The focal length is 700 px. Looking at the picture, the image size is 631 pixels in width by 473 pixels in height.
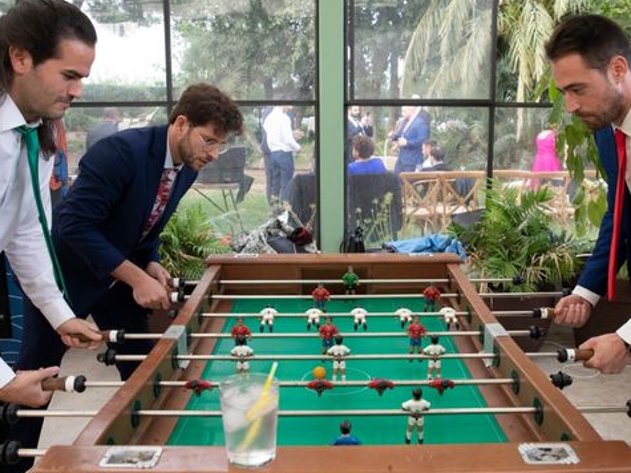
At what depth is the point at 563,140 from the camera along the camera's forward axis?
398cm

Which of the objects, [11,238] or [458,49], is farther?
[458,49]

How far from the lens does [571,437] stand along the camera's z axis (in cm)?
132

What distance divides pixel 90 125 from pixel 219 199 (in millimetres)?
1015

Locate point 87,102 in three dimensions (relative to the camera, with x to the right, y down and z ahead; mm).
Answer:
(-1563, -916, 4854)

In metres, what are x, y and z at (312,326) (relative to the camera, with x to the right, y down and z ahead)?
(-0.01, 0.30, 2.32)

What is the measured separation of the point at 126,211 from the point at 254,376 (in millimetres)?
1334

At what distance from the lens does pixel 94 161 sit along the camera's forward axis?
242 cm

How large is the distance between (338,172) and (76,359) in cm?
206

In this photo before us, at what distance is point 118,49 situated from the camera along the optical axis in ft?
15.9

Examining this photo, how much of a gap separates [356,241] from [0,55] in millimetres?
3170

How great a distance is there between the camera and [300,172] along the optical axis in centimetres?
496

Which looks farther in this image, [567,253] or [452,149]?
[452,149]

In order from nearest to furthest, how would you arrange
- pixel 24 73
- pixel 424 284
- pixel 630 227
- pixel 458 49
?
pixel 24 73 → pixel 630 227 → pixel 424 284 → pixel 458 49

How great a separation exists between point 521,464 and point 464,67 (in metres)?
4.03

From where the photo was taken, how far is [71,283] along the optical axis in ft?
8.20

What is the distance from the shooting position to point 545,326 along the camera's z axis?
12.7 ft

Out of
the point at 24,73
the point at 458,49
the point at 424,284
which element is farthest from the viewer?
the point at 458,49

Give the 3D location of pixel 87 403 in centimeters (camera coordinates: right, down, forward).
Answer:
(-114, 83, 355)

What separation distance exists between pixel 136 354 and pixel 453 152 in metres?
2.99

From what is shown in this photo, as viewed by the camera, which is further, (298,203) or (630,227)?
(298,203)

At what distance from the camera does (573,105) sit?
6.62 ft

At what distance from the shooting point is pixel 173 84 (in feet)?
15.9
